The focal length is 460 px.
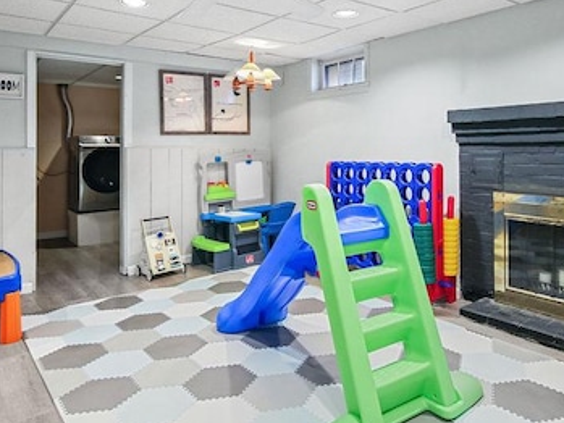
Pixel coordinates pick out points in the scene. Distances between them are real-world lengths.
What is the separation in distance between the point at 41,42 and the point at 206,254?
2.90m

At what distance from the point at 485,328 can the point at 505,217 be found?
942 millimetres

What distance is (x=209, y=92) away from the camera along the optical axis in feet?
19.7

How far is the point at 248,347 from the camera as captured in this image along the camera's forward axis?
3502mm

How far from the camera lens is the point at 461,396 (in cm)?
254

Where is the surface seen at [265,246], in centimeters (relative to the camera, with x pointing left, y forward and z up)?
(17, 584, -41)

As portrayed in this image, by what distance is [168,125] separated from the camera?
5.75 metres

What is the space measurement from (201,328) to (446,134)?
2.80 metres

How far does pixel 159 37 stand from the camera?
4.86m

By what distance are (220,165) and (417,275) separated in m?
3.99

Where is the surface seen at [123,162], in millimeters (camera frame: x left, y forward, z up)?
(1771, 5480, 588)

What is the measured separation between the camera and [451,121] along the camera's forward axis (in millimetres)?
4024

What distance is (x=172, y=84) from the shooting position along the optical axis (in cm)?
570

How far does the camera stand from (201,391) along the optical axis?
115 inches

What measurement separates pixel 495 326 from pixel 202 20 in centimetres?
361

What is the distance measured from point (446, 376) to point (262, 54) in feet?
14.4

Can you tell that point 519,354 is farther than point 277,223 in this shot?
No

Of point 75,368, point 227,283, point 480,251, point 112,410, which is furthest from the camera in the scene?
point 227,283

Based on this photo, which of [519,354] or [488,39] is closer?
[519,354]

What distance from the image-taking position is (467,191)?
4058mm

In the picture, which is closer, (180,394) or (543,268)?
(180,394)

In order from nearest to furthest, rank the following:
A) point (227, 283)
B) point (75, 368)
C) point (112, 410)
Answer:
point (112, 410)
point (75, 368)
point (227, 283)

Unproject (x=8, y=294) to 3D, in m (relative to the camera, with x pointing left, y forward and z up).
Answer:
(2.01, 3.78, -0.60)
